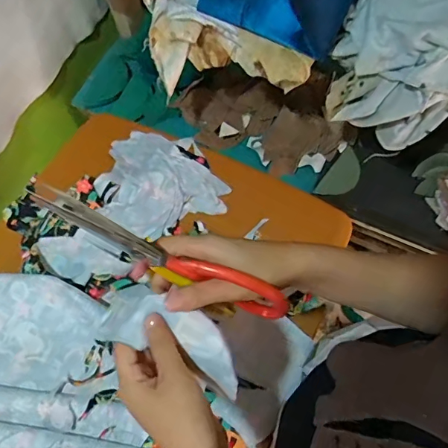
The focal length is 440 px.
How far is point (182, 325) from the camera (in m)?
0.341
